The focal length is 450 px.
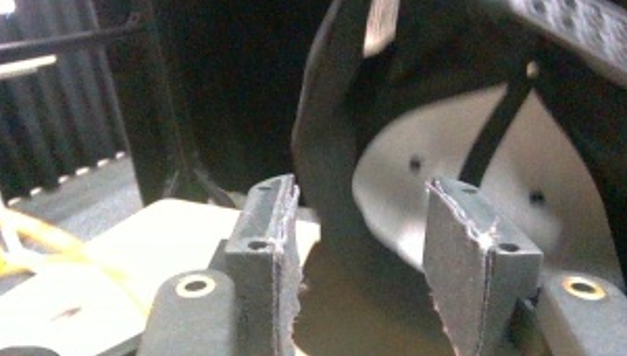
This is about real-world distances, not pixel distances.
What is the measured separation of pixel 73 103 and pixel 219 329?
2.46 metres

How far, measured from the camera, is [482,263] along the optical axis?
0.250 ft

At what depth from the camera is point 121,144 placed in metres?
2.49

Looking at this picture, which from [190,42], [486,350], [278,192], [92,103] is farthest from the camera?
[92,103]

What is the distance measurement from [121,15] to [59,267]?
1.10 meters

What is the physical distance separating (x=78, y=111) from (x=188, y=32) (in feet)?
3.50

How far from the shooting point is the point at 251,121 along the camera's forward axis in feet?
5.04

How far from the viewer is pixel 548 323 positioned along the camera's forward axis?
0.07 metres

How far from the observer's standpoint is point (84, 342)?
1.394 feet

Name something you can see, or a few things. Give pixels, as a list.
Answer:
- cap [609, 159]

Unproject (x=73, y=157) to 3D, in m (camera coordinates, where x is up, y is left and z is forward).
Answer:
(0.101, 1.189, 2.266)

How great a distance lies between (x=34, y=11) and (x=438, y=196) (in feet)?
8.31

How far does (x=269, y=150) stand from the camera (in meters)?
1.56

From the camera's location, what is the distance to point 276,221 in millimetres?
86

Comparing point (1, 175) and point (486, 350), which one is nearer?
point (486, 350)

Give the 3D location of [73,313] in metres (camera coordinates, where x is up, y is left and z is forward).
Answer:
(-0.141, 0.249, 0.467)

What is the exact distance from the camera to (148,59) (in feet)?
4.73

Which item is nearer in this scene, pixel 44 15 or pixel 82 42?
pixel 82 42
